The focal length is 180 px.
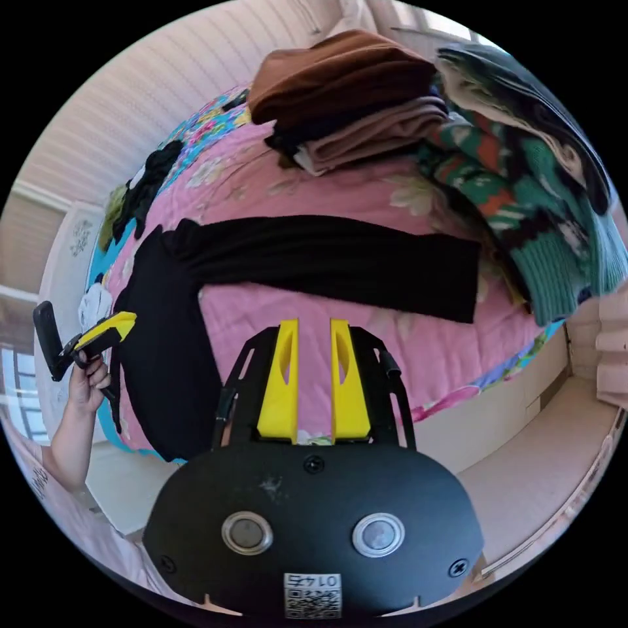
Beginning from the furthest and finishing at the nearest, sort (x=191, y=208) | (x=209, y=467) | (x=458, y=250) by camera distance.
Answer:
(x=191, y=208), (x=458, y=250), (x=209, y=467)

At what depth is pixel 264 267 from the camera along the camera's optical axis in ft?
0.84

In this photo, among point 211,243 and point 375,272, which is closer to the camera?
point 375,272

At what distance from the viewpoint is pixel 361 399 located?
0.07 metres

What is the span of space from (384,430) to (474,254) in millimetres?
266

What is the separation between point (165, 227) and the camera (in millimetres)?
361

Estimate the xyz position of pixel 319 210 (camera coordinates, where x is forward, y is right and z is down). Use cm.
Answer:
(24.9, 0.5, -16.8)

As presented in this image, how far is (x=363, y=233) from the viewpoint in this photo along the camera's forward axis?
0.23 metres

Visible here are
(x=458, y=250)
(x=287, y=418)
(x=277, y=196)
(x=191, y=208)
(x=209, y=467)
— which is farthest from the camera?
(x=191, y=208)

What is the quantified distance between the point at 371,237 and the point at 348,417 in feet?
0.74

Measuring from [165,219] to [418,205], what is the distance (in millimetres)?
612

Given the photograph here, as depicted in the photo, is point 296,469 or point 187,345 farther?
point 187,345

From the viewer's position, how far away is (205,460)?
1.66 inches

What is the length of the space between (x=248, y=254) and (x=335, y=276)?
0.14m

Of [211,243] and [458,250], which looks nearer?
[458,250]

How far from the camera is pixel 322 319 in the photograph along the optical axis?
0.767ft

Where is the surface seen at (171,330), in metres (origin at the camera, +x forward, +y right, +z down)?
(0.293, -0.280, 0.015)

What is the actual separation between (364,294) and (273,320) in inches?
4.91

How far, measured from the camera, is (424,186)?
0.21 meters

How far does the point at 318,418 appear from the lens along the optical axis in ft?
0.75

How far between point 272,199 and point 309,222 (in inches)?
3.84

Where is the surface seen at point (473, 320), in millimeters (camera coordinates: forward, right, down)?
(187, 205, -3)

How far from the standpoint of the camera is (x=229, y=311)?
0.27 metres
